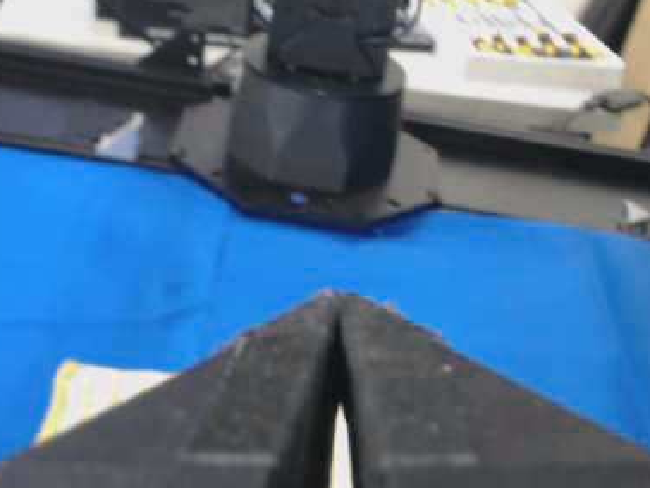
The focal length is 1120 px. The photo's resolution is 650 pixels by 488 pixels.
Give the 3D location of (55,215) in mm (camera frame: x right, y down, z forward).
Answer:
(-178, -19, 745)

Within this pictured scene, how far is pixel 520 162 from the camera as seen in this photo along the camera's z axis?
949 mm

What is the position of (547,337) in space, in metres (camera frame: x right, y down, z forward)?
(0.141, 0.059, 0.703)

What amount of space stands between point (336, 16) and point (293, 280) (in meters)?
0.168

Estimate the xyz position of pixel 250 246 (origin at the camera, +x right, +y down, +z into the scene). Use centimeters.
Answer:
(-5.0, 0.2, 74.5)

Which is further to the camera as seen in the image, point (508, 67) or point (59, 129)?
point (508, 67)

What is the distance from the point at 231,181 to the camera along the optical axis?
78.0 cm

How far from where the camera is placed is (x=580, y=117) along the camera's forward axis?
44.05 inches

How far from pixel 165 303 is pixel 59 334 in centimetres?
7.0

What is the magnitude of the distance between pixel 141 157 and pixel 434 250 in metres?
0.227

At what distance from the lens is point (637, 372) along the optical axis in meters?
0.683

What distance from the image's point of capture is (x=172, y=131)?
0.890 m

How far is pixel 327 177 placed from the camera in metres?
0.771

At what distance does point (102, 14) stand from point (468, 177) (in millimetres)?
438

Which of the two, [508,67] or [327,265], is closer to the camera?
[327,265]

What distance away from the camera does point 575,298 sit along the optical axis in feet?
2.460

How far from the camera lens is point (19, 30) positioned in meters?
1.059

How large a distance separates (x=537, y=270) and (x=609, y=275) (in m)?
0.055

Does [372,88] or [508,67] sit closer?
[372,88]

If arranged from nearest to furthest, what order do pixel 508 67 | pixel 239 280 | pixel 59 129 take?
pixel 239 280 < pixel 59 129 < pixel 508 67

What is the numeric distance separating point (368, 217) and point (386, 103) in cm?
7.8

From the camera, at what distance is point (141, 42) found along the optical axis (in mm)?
1078

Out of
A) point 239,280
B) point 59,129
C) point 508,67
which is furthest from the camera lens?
point 508,67
